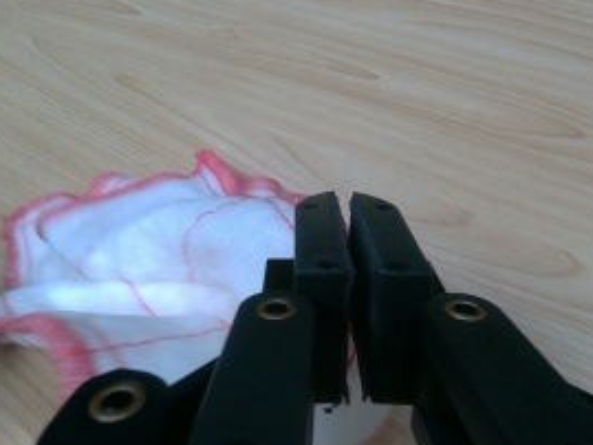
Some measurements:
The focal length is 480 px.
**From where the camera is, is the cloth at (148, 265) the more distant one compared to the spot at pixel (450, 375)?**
Yes.

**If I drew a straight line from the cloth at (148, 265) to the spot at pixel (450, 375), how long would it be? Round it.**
The distance is about 0.13 meters.

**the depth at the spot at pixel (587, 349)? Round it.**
About 0.16 meters.

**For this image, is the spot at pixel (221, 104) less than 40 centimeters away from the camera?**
Yes.

